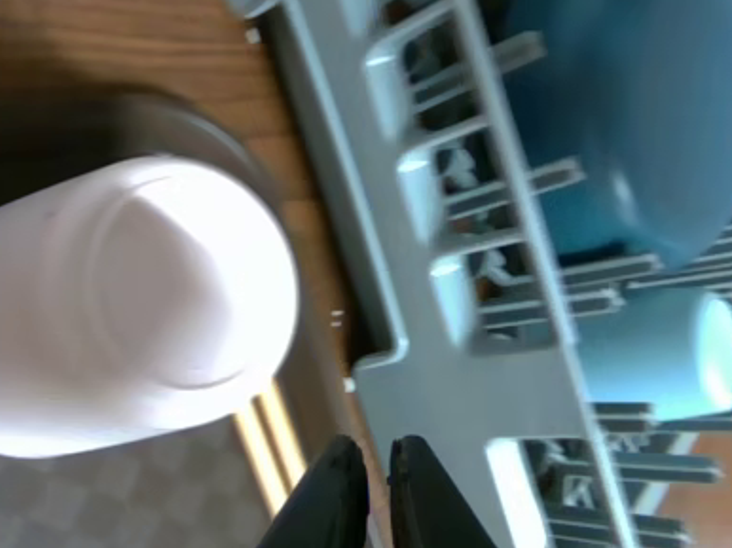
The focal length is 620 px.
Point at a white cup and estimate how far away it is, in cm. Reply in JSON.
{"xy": [97, 317], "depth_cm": 11.3}
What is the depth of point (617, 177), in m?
0.279
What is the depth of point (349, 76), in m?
0.228
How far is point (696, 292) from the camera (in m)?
0.287
